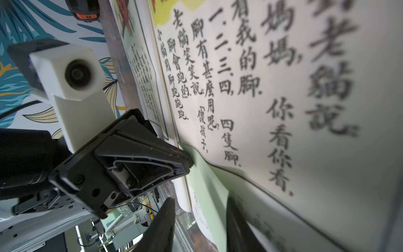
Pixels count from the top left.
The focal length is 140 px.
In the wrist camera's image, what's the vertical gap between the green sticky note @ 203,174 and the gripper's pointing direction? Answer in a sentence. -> Go 5mm up.
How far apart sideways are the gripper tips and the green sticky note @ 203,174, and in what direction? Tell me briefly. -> Just about 3mm right.
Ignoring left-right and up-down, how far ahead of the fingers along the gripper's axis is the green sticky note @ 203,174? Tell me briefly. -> 20mm from the fingertips.
